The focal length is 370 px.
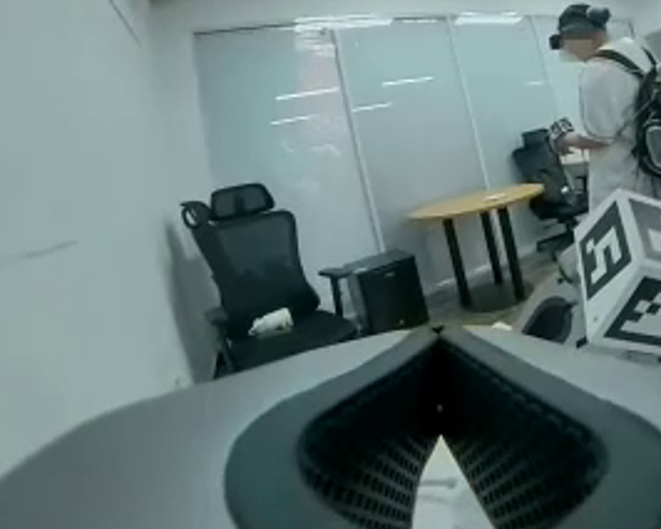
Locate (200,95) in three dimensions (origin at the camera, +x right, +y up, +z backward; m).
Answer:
(-1.002, 1.168, -2.573)

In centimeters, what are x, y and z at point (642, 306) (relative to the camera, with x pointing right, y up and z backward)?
(17.8, -3.7, -17.9)

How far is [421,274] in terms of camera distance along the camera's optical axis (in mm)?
3191

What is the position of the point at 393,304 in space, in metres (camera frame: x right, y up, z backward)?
(0.426, -0.282, -2.631)

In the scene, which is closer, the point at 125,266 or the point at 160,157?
the point at 125,266

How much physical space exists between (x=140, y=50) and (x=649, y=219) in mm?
2644

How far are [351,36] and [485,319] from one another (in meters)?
2.47

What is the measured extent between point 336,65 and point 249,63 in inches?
27.31

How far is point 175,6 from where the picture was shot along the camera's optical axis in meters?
2.37

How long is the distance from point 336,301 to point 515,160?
2405mm

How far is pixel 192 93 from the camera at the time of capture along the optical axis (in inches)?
99.19

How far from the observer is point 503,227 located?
8.316 ft

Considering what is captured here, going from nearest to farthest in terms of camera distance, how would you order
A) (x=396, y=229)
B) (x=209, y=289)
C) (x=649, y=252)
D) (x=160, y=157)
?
(x=649, y=252) → (x=160, y=157) → (x=209, y=289) → (x=396, y=229)

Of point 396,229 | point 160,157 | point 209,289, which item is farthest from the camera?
point 396,229

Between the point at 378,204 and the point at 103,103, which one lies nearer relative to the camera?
the point at 103,103

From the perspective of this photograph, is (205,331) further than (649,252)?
Yes

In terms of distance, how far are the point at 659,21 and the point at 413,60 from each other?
3.73 meters

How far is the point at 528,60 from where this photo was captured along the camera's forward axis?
3.07m

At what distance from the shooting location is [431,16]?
2.80m

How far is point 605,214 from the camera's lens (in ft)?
0.68

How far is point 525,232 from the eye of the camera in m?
3.38

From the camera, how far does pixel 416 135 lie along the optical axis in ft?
9.79

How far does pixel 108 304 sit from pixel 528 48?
402.0 cm
